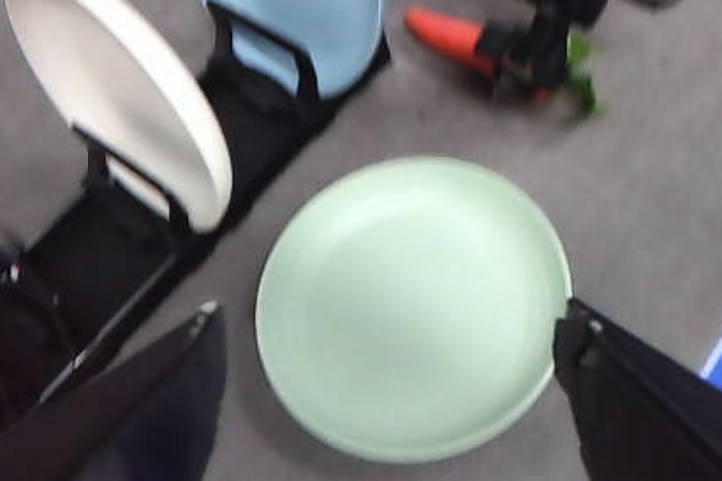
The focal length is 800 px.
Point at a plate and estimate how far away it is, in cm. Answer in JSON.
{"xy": [418, 284], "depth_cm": 52.3}
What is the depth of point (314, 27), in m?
0.60
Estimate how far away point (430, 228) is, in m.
0.54
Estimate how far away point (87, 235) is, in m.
0.59
